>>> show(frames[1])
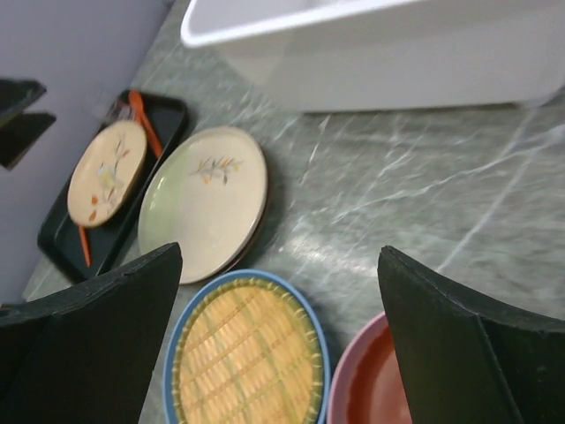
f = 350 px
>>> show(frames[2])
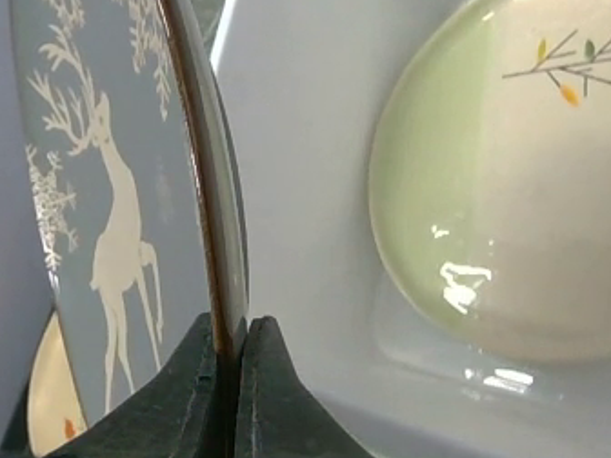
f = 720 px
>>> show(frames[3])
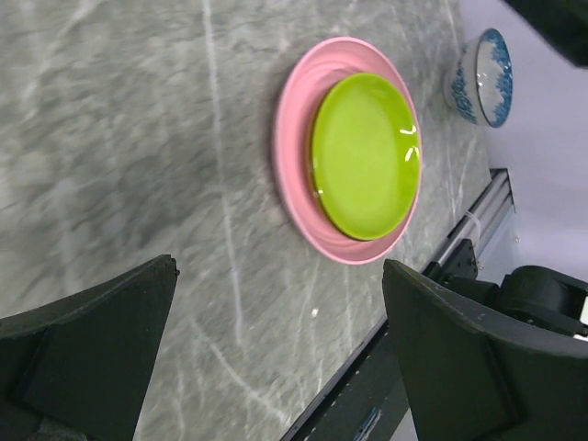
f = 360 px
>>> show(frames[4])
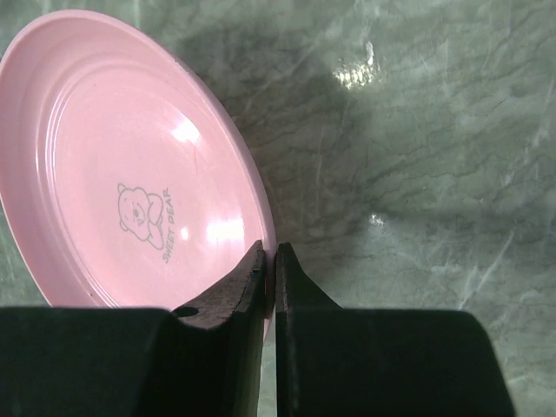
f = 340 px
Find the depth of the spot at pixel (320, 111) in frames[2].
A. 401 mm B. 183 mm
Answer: A.
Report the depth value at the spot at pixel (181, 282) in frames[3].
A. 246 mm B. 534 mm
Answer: A.
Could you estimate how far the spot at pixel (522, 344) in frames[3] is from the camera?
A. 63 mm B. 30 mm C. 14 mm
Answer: A.
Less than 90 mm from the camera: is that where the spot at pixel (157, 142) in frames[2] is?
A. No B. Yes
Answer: A.
